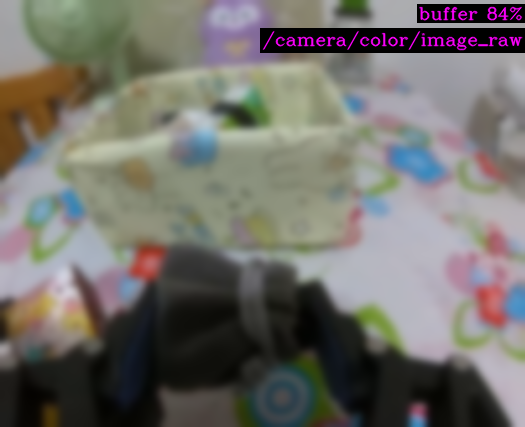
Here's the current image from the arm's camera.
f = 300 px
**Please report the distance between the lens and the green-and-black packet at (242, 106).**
Roughly 24.1 cm.

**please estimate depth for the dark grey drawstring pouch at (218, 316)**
Roughly 9.3 cm.

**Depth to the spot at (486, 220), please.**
Roughly 23.1 cm.

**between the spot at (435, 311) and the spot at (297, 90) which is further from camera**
The spot at (297, 90).

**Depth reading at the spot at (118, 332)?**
Roughly 7.9 cm.

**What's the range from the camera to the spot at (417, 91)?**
Roughly 47.6 cm.

